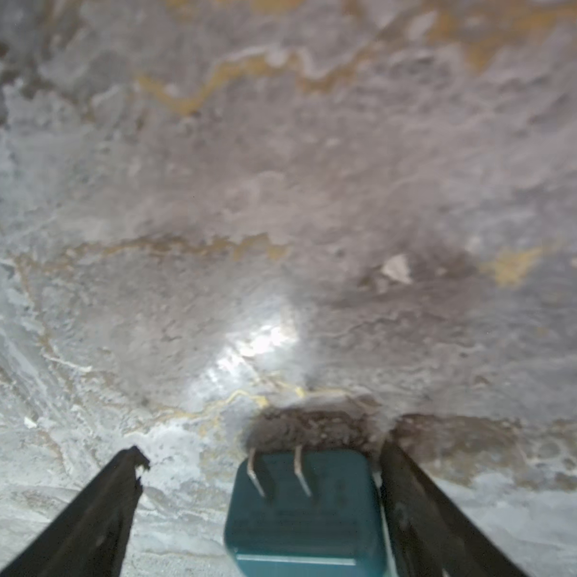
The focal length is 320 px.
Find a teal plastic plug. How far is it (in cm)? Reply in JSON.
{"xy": [303, 523], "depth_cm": 8.6}
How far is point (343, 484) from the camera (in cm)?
8.9
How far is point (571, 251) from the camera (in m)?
0.060
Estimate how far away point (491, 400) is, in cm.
7.9
